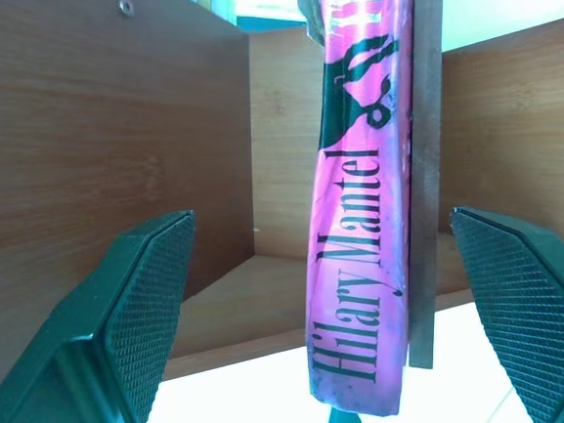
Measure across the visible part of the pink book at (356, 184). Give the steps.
Physical size ≈ 2.4 cm
Edge pixels: (314, 184), (409, 185)
Size in the image = sqrt((409 - 314)^2 + (185 - 184)^2) = 95 px
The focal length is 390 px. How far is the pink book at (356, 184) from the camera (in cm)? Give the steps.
Distance = focal length * physical size / size in the image = 390 * 2.4 / 95 = 9.9 cm
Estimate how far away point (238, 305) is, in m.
0.210
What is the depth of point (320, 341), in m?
0.101
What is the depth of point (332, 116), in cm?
9.7
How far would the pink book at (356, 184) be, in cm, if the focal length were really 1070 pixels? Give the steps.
Distance = focal length * physical size / size in the image = 1070 * 2.4 / 95 = 27.0 cm
